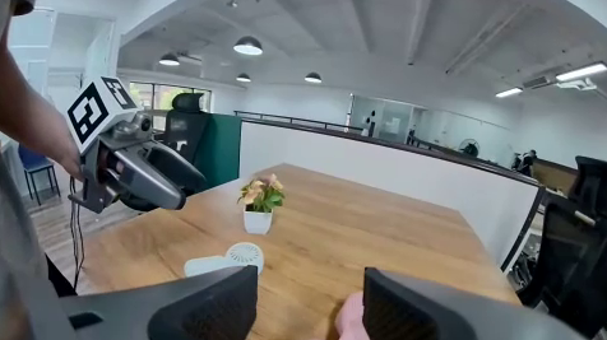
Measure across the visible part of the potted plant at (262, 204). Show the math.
Real span ≈ 12.6 cm
Edge pixels: (257, 179), (268, 228)
Apparent span = √((268 - 257)² + (228 - 179)²) = 50 px
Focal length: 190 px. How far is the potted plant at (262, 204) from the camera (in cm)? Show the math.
Depth = focal length × real span / apparent span = 190 × 12.6 / 50 = 47.9 cm
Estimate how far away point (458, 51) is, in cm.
363.5
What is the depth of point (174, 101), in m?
1.375
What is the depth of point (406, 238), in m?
0.553
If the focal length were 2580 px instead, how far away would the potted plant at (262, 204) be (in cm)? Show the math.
Depth = focal length × real span / apparent span = 2580 × 12.6 / 50 = 650.2 cm
